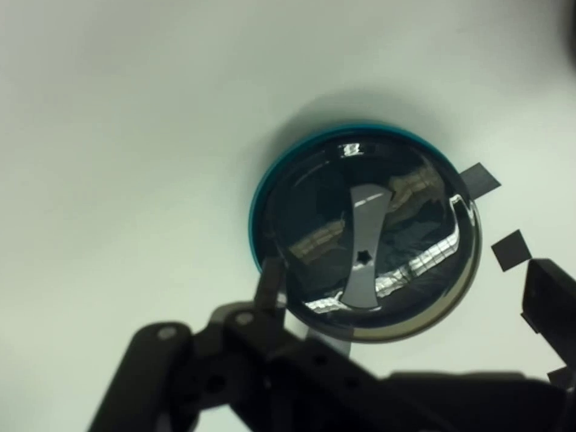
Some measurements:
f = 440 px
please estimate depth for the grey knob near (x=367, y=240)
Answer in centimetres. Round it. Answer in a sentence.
I'd estimate 23 cm.
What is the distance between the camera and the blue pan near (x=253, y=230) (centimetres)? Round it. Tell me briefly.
23 cm from the camera.
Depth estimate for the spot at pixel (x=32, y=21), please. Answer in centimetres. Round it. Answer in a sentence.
I'd say 23 cm.
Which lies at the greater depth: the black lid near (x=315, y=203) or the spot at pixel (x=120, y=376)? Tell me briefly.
The black lid near (x=315, y=203).
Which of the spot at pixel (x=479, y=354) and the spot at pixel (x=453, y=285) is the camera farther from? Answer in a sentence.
That's the spot at pixel (x=479, y=354).
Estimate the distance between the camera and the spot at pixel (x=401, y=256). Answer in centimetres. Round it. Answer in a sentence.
The depth is 23 cm.
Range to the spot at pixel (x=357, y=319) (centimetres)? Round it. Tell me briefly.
Roughly 24 cm from the viewpoint.
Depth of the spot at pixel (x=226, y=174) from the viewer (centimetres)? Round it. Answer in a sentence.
I'd estimate 25 cm.
